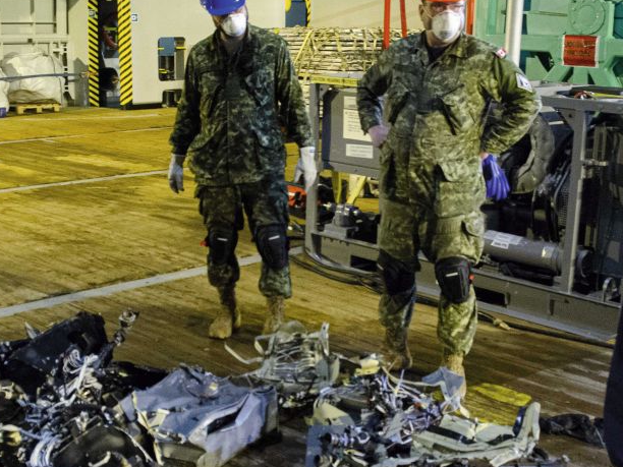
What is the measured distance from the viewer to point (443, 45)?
4.88 meters

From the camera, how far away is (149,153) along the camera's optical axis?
13.3 metres

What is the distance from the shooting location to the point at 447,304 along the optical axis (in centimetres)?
499

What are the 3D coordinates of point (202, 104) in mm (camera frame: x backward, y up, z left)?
(-5634, 747, 635)

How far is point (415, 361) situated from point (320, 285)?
1676mm

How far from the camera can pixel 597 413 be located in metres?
4.75

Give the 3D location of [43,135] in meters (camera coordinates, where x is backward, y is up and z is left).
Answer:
(-14.74, 1.48, 4.09)

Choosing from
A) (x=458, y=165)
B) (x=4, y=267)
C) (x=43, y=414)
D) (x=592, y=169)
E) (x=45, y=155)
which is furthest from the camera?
(x=45, y=155)

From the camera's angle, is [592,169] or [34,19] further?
[34,19]

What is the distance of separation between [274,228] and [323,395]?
1.56m

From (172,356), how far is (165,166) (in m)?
7.12

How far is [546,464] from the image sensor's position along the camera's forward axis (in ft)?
12.4

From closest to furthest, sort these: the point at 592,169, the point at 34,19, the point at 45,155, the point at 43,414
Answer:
1. the point at 43,414
2. the point at 592,169
3. the point at 45,155
4. the point at 34,19

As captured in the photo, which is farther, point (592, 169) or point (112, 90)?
point (112, 90)

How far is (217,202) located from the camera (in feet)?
18.5

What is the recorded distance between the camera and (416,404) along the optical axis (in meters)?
4.12

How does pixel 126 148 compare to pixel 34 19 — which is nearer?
pixel 126 148

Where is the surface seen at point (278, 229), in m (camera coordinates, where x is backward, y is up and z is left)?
(-5.62, 0.02, 0.19)

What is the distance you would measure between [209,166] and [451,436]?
236cm

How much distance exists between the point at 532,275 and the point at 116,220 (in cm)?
431

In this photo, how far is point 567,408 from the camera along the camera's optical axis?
4790 millimetres

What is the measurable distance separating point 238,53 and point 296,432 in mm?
2229

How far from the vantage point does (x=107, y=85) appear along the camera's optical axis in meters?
18.4
